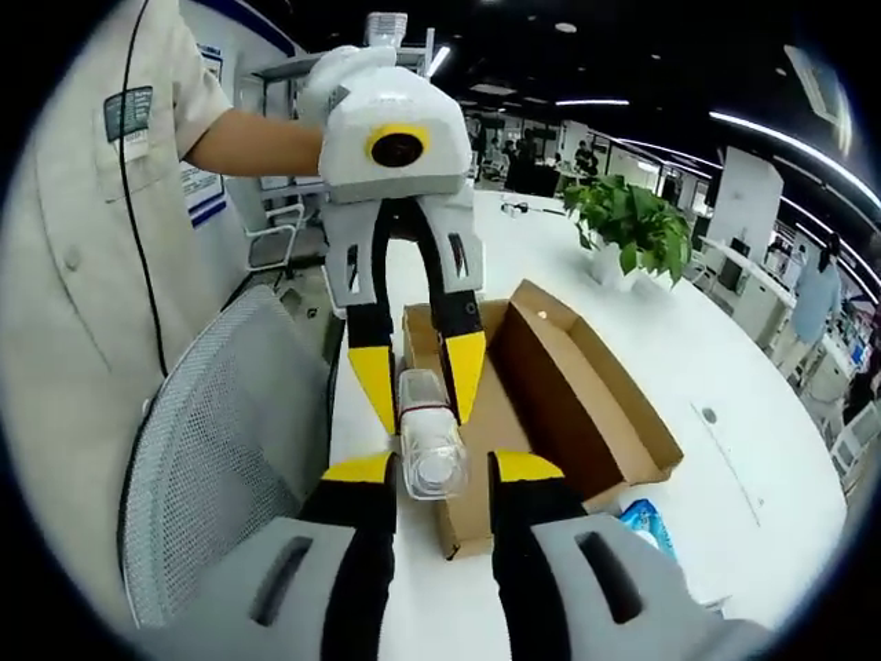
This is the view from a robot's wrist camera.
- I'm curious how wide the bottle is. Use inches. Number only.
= 1.0
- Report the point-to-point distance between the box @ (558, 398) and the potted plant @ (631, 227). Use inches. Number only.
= 19.0
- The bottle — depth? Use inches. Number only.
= 4.4
